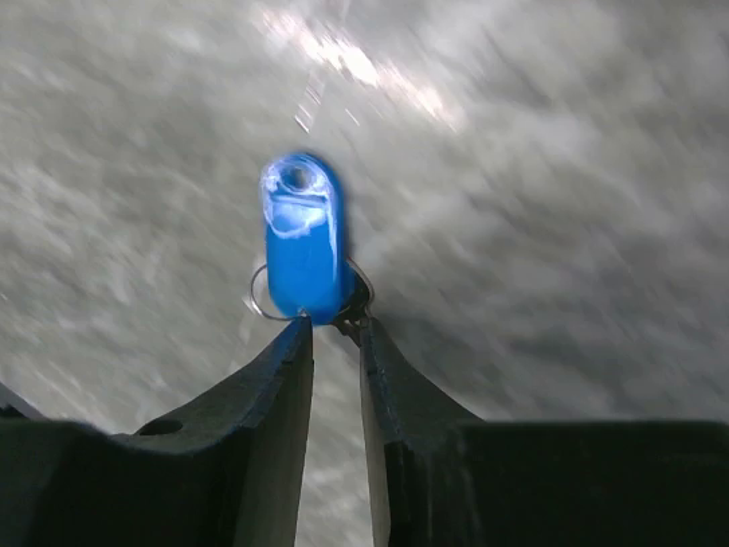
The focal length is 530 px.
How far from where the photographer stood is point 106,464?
39 mm

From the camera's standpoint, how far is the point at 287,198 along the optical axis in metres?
0.14

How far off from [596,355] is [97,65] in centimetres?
15.7

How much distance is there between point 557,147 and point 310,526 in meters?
0.18

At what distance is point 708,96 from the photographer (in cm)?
9.3

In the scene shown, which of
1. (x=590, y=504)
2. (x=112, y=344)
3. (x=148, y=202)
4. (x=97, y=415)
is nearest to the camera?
(x=590, y=504)

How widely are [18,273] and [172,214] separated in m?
0.11

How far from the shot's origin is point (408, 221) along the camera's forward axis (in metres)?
0.13

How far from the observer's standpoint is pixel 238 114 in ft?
0.45

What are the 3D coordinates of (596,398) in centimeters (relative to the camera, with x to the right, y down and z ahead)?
(5.8, 3.1, 13.2)

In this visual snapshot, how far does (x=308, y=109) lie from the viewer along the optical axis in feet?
0.42

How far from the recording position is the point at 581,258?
0.12 metres

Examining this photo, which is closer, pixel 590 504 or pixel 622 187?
pixel 590 504

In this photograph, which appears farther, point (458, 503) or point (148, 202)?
point (148, 202)

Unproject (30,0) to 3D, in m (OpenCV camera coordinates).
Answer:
(-0.097, -0.079, 0.149)

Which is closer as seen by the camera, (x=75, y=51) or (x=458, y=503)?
(x=458, y=503)

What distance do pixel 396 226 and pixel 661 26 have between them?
2.67 inches

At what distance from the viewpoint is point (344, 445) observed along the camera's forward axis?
0.18 meters

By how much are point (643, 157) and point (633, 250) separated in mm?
20

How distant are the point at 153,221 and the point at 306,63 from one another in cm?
8.1

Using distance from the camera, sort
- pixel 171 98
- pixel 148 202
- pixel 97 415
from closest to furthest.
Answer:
pixel 171 98
pixel 148 202
pixel 97 415

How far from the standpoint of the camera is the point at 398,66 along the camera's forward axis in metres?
0.11

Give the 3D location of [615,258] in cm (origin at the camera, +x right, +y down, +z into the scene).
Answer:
(5.4, -0.3, 11.4)
